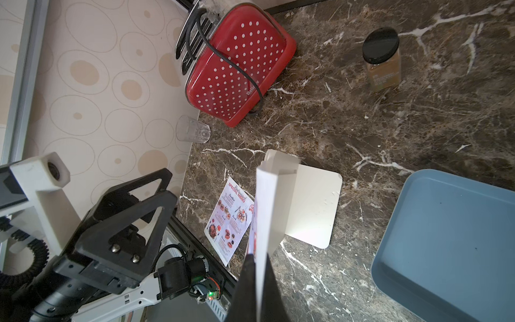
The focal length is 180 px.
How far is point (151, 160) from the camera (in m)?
0.68
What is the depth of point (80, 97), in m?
0.50
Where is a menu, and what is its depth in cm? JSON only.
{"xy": [233, 211], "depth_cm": 53.3}
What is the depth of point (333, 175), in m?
0.36
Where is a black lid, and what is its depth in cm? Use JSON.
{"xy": [381, 41], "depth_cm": 24.9}
